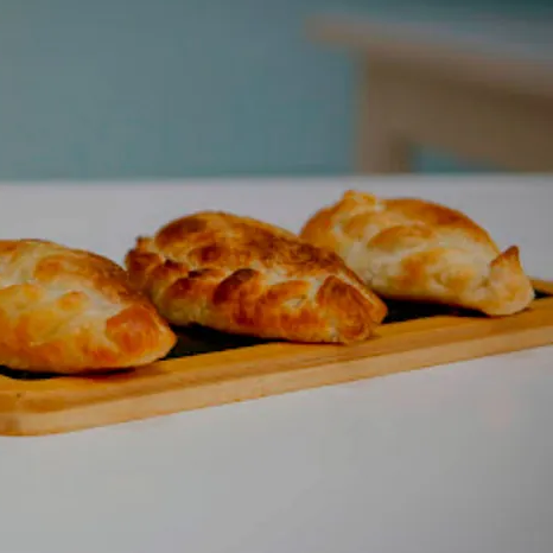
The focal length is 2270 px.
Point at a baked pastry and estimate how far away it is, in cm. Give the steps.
Position in the image: (252, 280)
Endpoints: (128, 252), (385, 313)
Span in pixels = √((385 − 128)² + (313 − 252)²) = 264 px
True span ≈ 10.5 cm
Distance from the camera = focal length × true span ÷ span in pixels = 2270 × 10.5 ÷ 264 = 90.3 cm
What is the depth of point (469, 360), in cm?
91.7
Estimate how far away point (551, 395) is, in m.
0.867
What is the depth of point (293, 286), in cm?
89.1
